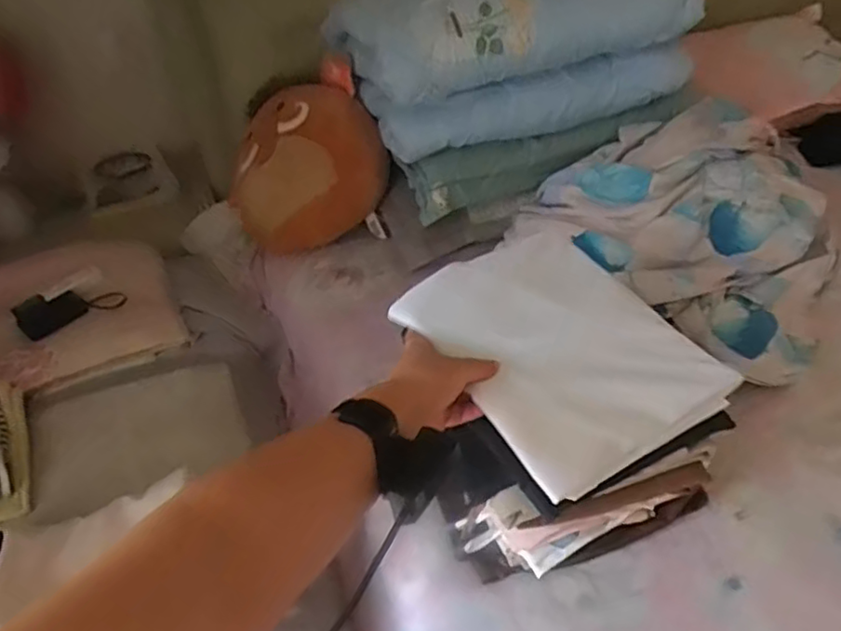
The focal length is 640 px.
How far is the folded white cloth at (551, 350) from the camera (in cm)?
65.7
